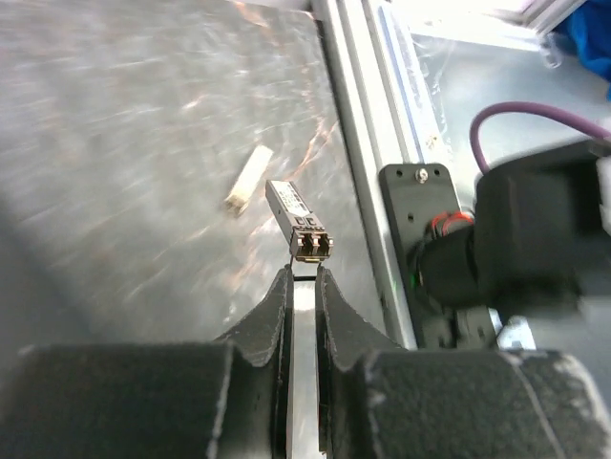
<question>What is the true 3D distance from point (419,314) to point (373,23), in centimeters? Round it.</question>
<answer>29</answer>
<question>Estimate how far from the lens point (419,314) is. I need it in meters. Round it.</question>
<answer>0.28</answer>
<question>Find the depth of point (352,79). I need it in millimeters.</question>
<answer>345</answer>
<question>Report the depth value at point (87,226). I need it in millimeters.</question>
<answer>232</answer>
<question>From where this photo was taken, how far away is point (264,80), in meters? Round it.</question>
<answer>0.31</answer>
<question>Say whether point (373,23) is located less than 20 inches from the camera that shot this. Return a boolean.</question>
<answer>true</answer>
